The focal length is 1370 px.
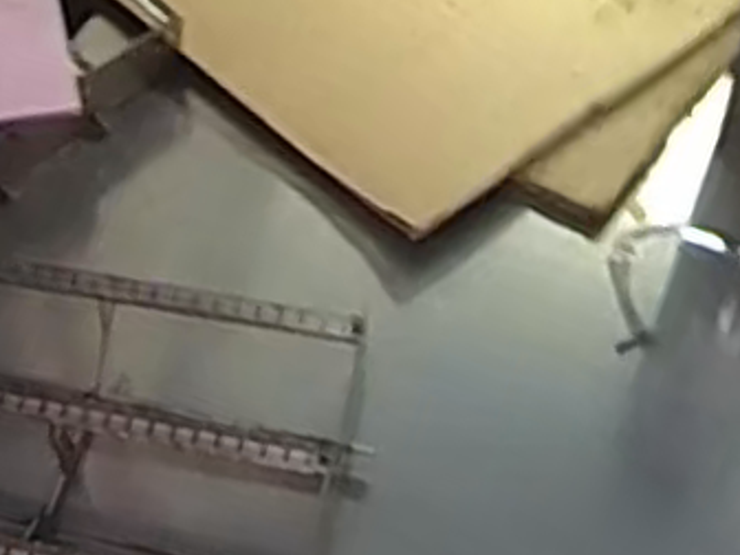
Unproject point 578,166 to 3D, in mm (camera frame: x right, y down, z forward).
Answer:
(132, -73, 907)

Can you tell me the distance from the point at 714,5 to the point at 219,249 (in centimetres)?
67.0

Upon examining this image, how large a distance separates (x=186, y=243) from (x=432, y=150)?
632 millimetres

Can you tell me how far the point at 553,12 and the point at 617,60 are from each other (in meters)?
0.07

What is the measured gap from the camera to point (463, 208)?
0.88 meters

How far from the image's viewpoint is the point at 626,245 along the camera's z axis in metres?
0.88

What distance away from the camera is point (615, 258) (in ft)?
2.88

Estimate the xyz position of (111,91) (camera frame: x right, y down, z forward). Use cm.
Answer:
(-17.9, -12.9, 93.0)

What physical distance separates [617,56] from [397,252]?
0.22m

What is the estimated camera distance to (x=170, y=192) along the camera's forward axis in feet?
4.83

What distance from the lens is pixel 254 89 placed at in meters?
0.94

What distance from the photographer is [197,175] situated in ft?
4.82

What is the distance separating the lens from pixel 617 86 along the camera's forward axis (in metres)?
0.94

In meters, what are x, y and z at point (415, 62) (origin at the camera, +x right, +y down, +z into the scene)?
(0.030, -0.150, 0.960)

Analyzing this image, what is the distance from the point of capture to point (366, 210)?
0.89m

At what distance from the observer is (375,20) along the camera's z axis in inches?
38.99
